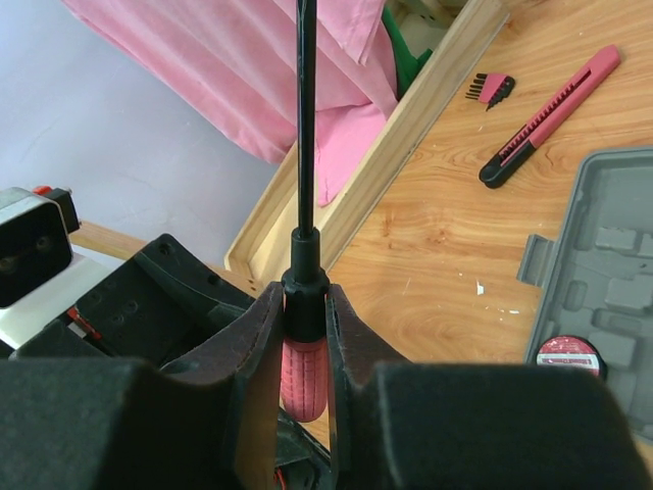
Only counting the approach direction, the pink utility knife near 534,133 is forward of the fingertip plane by 24.5cm.
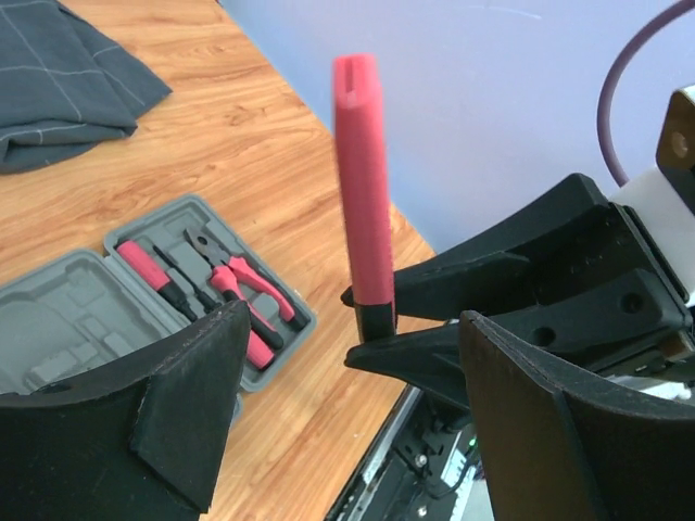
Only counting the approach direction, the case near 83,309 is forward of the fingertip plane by 11.2cm.
